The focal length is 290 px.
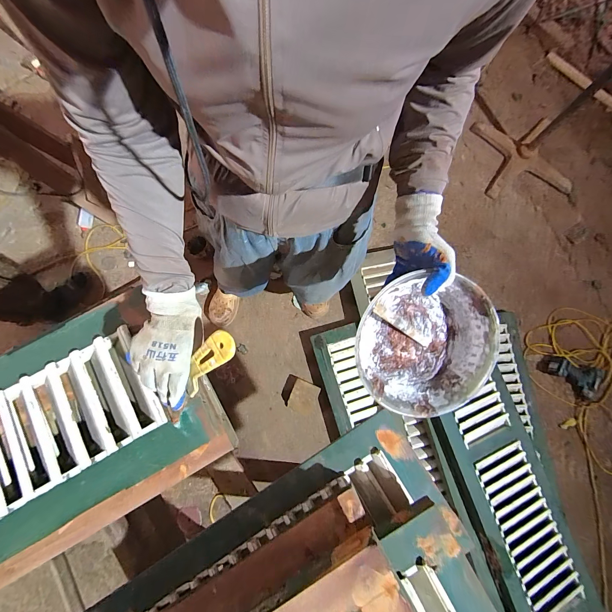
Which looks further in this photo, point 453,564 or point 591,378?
point 591,378

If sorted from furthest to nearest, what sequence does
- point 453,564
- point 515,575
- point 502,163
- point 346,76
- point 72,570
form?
point 502,163 → point 72,570 → point 515,575 → point 453,564 → point 346,76

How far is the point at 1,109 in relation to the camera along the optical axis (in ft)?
3.17

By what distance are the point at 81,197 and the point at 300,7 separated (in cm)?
140.6

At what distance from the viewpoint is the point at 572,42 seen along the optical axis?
1581 mm

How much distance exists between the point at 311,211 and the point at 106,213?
1.33 metres

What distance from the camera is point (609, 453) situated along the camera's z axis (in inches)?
46.78

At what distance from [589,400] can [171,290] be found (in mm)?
1638

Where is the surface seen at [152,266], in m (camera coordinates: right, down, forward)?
(-0.196, -0.050, 0.367)

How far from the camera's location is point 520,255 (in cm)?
131.2

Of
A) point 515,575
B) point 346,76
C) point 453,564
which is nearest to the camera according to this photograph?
point 346,76

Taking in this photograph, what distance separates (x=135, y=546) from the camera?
1.925 ft

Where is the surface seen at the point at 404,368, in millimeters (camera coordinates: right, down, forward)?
(159, 102, 465)

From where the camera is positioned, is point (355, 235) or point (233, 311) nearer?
point (355, 235)

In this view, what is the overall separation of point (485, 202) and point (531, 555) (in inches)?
56.85

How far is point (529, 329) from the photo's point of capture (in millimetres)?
1265

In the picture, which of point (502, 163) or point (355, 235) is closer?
point (355, 235)

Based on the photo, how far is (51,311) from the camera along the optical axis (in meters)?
1.19

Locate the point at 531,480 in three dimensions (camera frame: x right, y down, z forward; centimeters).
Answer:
(82.9, 64.1, 105.5)

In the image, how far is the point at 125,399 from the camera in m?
0.45

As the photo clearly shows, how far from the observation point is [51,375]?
18.21 inches

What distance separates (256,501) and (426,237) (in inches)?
21.86

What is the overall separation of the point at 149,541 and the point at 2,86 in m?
2.34
